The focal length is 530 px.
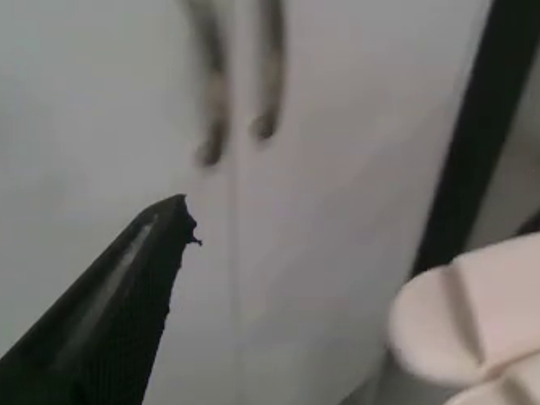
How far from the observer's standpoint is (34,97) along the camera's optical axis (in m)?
0.166

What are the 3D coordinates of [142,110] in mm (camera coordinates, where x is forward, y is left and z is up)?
(191, 43, 31)

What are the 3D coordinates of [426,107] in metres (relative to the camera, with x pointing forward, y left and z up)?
(0.330, -0.100, 0.061)

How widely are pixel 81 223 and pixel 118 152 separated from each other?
0.027 meters

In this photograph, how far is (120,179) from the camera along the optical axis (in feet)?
0.637

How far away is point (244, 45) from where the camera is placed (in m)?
0.214

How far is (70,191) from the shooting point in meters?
0.182

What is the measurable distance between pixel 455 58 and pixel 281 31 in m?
0.170

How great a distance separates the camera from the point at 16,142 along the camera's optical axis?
0.166 metres

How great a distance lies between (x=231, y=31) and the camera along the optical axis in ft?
0.680

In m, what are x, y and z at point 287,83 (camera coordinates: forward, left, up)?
(0.237, -0.009, 0.052)

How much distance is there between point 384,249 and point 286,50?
0.567 feet

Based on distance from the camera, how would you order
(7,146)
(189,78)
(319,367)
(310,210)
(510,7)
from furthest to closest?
(510,7)
(319,367)
(310,210)
(189,78)
(7,146)

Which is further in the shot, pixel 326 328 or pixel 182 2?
pixel 326 328

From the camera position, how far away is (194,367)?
25.8 centimetres

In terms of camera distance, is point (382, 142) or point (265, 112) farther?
point (382, 142)

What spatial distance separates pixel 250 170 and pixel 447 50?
175mm

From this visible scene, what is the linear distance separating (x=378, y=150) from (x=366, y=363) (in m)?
0.184

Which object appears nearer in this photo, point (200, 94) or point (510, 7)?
point (200, 94)

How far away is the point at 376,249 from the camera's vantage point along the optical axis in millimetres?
346

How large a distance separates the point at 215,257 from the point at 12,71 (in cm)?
11.2

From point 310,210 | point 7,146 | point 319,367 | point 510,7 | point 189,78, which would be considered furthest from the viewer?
point 510,7

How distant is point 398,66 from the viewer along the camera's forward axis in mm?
296
